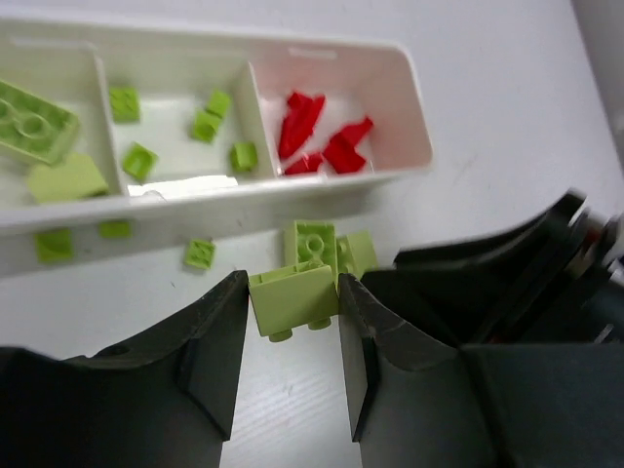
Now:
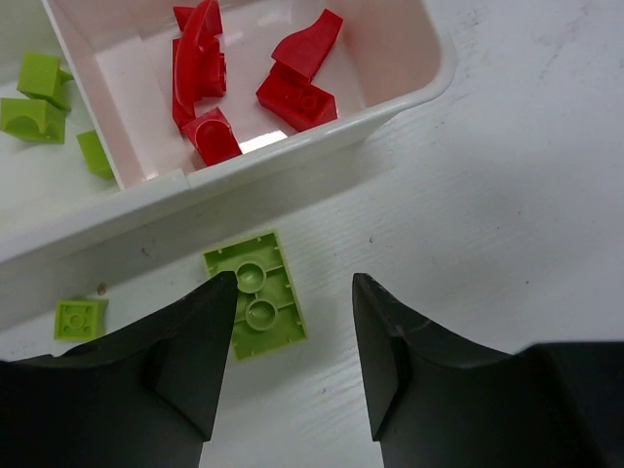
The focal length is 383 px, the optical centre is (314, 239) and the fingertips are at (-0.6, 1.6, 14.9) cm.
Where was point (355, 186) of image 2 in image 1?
[360, 215]
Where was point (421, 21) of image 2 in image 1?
[423, 137]
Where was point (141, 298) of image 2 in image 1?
[233, 251]
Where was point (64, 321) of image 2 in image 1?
[194, 252]
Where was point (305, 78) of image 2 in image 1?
[352, 147]
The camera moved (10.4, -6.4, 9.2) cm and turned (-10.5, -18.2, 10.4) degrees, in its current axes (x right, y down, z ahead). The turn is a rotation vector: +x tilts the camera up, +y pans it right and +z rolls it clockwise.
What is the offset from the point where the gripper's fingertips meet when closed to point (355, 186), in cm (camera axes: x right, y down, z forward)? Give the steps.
Match in image 1: (360, 215)
Lens distortion: small
Corrected for the turn = (360, 215) rotated by (10.5, 18.2, -10.4) degrees = (484, 116)
Shift in x = 484 - 355 = 129 px
Pixels from centre = 484 - 314 = 170 px
Depth = (focal length * move right - pixels from centre * move ahead) / shift = (383 * 10.4 - 170 * 9.2) / 129 = (3983.2 - 1564) / 129 = 2419.2 / 129 = 18.8 cm
Right of the camera = (x - centre x) * depth / focal length = (355 - 314) * 18.8 / 383 = 2.0 cm
Down from the camera = (y - centre y) * depth / focal length = (186 - 239) * 18.8 / 383 = -2.6 cm
Offset = (right, down, depth) - fingertips = (2.0, -2.6, 18.8) - (-0.6, 1.6, 14.9) = (2.6, -4.2, 3.9) cm
Between the fingers? no
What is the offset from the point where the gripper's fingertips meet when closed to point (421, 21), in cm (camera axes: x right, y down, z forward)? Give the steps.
Match in image 1: (423, 137)
Lens distortion: small
Corrected for the turn = (423, 137) rotated by (10.5, 18.2, -10.4) degrees = (555, -3)
Shift in x = 555 - 421 = 134 px
Pixels from centre = 555 - 314 = 241 px
Depth = (focal length * move right - pixels from centre * move ahead) / shift = (383 * 10.4 - 241 * 9.2) / 134 = (3983.2 - 2217.2) / 134 = 1766 / 134 = 13.2 cm
Right of the camera = (x - centre x) * depth / focal length = (421 - 314) * 13.2 / 383 = 3.7 cm
Down from the camera = (y - centre y) * depth / focal length = (21 - 239) * 13.2 / 383 = -7.5 cm
Offset = (right, down, depth) - fingertips = (3.7, -7.5, 13.2) - (-0.6, 1.6, 14.9) = (4.3, -9.1, -1.7) cm
Between the fingers? no
